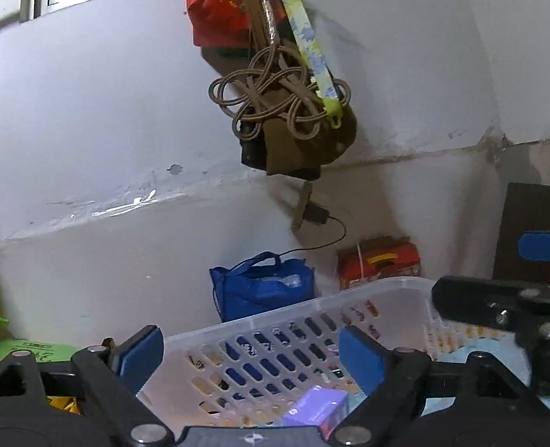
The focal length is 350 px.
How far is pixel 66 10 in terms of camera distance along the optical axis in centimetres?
75.8

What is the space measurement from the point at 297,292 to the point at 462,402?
76.6 cm

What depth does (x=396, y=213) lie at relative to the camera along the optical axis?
103.7 cm

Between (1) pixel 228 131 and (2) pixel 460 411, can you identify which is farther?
(1) pixel 228 131

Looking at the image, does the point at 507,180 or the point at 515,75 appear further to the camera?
the point at 507,180

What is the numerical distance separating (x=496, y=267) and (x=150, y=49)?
1357 mm

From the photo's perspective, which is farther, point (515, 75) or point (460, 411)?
point (515, 75)

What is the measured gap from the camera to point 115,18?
800mm

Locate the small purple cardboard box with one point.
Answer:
(315, 406)

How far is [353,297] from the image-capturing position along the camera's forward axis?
322 mm

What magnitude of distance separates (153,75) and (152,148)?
0.685ft

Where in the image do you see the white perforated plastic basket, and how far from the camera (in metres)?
(297, 322), 0.306 metres

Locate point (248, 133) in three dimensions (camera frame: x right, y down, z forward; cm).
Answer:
(-5.6, -19.3, 72.7)

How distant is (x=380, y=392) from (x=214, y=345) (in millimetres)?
232

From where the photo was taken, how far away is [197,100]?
881 millimetres

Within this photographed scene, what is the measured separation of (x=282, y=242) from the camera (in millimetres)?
967

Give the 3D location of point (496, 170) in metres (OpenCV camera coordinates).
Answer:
(0.845, -0.216, 1.111)

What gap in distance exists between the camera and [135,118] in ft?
2.784

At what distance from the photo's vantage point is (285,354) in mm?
301
